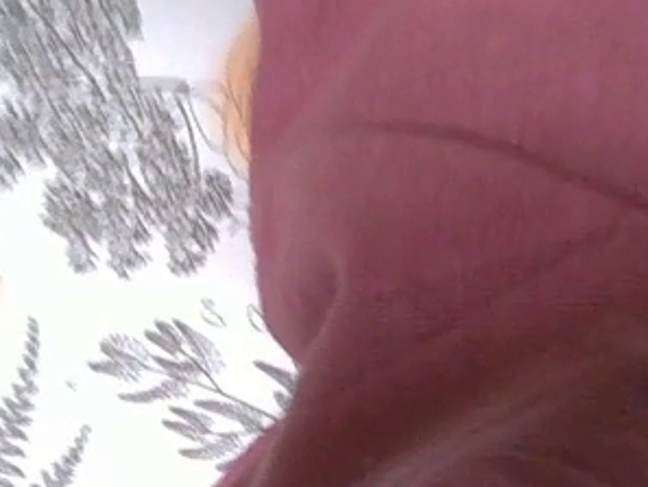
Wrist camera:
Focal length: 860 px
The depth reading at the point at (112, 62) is 192 mm.
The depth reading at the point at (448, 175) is 81 mm.
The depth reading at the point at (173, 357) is 180 mm.
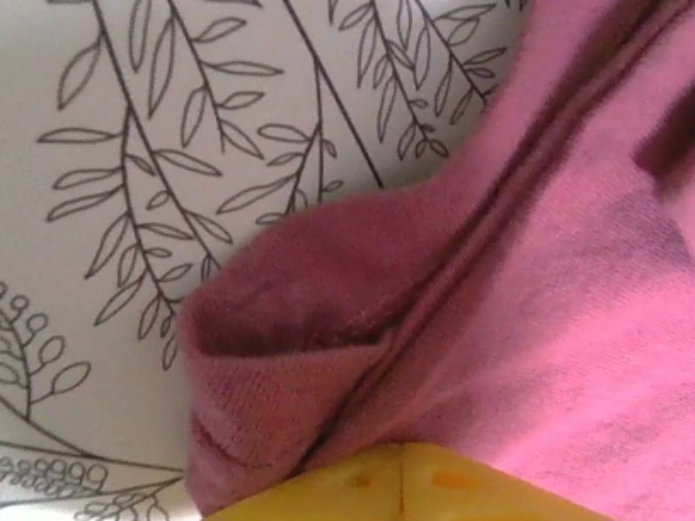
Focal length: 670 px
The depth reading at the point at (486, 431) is 95 mm.
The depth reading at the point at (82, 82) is 63 mm.
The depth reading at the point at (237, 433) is 78 mm.
